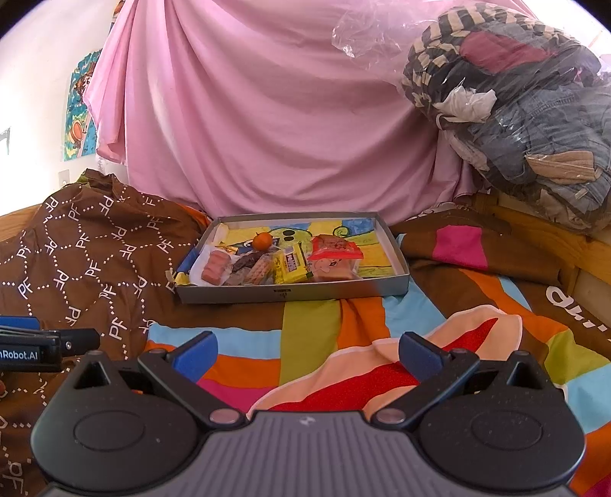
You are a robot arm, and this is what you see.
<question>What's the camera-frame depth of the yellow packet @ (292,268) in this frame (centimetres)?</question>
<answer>about 41.2 centimetres</answer>
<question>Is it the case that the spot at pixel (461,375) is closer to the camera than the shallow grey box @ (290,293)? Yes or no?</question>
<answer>yes</answer>
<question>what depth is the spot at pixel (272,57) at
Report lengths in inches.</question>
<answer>about 20.5 inches</answer>
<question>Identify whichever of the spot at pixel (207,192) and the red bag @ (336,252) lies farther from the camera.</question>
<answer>the spot at pixel (207,192)</answer>
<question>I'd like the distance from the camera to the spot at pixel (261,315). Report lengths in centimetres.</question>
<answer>about 38.6 centimetres</answer>
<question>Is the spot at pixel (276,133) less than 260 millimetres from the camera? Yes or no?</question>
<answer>no</answer>
